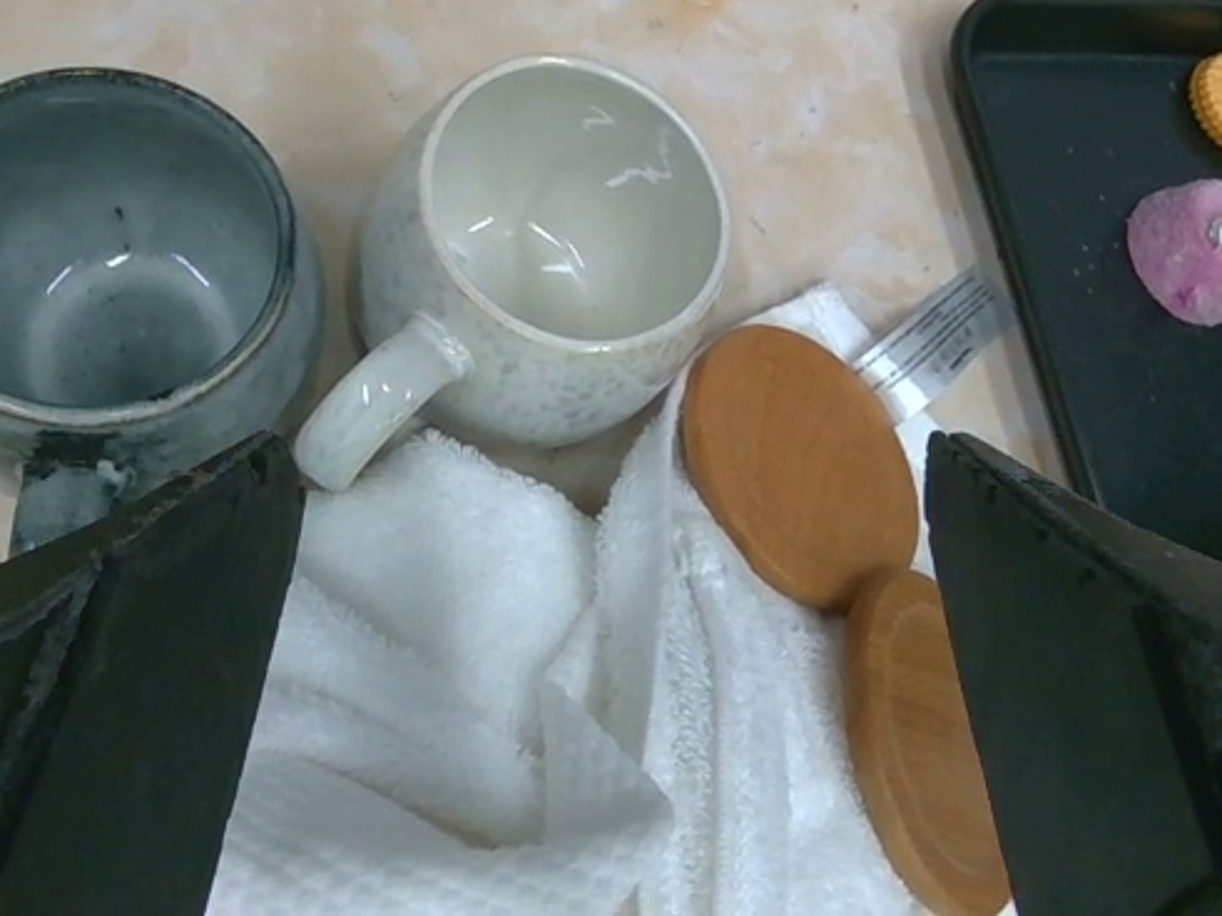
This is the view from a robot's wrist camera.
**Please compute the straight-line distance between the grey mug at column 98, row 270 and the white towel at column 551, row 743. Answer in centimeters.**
17.7

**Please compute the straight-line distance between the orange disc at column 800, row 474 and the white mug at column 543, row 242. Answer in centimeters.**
10.4

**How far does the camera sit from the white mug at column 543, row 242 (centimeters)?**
33.1

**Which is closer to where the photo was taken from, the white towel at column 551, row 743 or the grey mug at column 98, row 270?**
white towel

